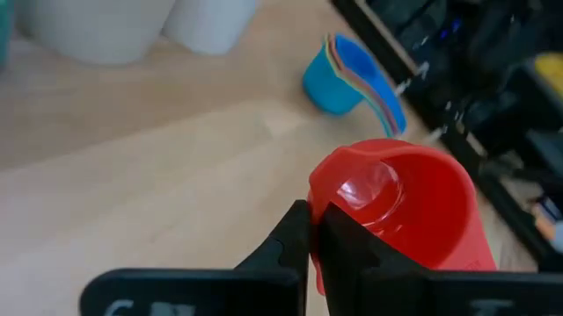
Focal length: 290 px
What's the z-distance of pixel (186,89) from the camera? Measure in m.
around 0.260 m
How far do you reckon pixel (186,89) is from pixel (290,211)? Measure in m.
around 0.206 m
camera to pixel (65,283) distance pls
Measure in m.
around 0.149 m
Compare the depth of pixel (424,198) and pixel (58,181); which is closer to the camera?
pixel (424,198)
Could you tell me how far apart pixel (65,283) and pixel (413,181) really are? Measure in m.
around 0.183 m
